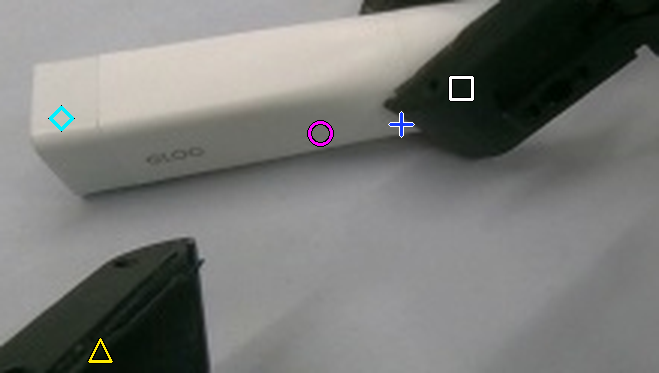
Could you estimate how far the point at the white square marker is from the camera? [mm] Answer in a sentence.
The camera is 111 mm from the point at the white square marker.
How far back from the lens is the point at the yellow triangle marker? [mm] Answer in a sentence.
I'd say 68 mm.
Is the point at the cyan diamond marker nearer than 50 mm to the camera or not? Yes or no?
No
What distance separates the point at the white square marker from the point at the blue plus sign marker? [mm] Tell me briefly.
About 18 mm apart.
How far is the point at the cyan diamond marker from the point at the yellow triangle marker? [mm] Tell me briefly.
~64 mm
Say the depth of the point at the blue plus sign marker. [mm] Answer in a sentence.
It's 127 mm away.
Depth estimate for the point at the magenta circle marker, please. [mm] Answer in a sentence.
It's about 126 mm away.
